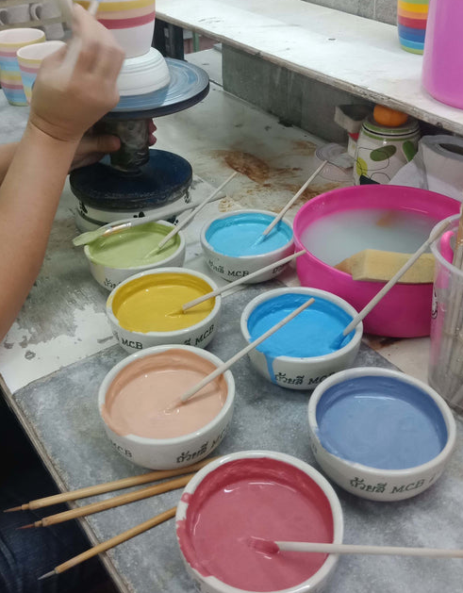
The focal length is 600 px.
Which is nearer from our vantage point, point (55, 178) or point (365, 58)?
point (55, 178)

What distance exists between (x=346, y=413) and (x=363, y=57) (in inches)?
28.2

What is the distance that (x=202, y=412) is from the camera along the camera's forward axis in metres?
0.75

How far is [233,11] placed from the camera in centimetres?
143

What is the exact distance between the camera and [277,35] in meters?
1.26

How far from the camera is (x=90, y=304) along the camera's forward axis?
3.34 ft

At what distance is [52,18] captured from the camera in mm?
2337

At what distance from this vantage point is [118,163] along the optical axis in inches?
46.2

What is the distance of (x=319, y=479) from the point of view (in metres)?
0.65

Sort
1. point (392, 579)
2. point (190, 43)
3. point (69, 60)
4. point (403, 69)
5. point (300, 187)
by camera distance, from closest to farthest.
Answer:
point (392, 579), point (69, 60), point (403, 69), point (300, 187), point (190, 43)

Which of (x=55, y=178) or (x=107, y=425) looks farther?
(x=55, y=178)

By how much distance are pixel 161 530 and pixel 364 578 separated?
220 mm

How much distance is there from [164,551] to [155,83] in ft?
2.53

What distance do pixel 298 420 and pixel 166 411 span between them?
0.58 ft

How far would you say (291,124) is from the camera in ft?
5.39

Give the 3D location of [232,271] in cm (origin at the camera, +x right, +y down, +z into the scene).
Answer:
(0, -4, 103)

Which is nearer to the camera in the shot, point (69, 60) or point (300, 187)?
point (69, 60)

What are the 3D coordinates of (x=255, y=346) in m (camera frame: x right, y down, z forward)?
(0.03, 0.07, 0.81)

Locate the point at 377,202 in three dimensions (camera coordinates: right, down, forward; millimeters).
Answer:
(265, -171, 1098)

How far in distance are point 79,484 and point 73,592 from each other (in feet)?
1.26

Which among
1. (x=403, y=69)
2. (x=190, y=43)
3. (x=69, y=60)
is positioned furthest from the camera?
(x=190, y=43)

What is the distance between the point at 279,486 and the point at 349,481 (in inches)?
3.0

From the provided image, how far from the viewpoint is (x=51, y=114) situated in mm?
847
